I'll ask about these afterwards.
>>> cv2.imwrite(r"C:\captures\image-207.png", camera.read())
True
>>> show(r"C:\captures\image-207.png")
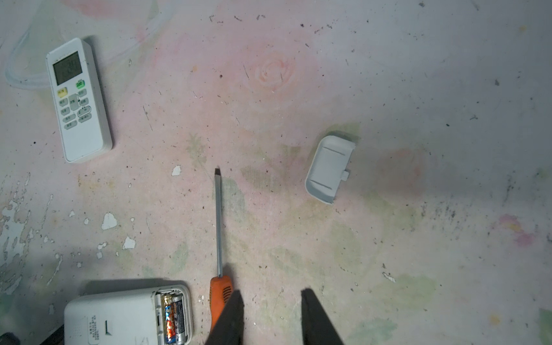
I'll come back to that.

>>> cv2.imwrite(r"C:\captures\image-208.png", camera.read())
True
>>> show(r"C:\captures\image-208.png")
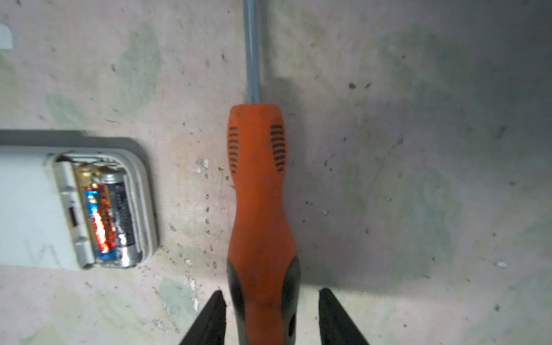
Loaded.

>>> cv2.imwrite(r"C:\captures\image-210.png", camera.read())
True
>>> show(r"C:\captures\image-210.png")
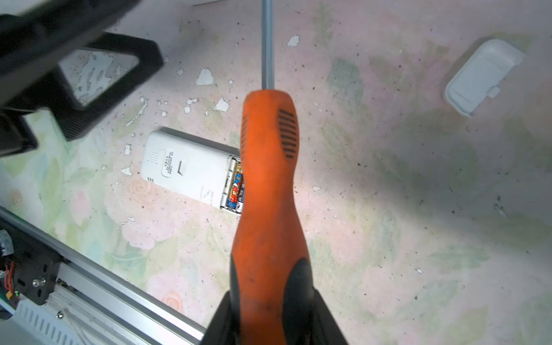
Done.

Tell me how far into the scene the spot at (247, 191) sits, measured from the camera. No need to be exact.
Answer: roughly 3 inches
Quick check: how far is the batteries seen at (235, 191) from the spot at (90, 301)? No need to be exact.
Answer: roughly 10 inches
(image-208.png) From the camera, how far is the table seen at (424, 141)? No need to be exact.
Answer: roughly 4 inches
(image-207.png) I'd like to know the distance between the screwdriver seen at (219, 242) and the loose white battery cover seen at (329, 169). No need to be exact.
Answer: roughly 5 inches
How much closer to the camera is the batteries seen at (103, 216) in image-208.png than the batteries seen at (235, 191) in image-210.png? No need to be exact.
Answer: 5 inches
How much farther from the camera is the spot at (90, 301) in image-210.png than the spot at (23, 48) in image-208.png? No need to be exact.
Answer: 7 inches
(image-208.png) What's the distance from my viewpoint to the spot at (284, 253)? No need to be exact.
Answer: roughly 3 inches
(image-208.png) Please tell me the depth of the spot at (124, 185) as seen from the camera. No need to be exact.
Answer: roughly 4 inches
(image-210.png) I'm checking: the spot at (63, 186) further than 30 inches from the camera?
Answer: no
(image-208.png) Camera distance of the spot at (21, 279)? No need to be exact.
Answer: roughly 5 inches
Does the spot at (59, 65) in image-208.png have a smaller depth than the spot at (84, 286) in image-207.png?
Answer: yes
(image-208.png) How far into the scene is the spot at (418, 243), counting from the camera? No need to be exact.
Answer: roughly 4 inches
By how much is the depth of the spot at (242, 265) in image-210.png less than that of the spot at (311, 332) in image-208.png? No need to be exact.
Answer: 2 inches
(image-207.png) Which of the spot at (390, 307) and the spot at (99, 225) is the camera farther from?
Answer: the spot at (99, 225)
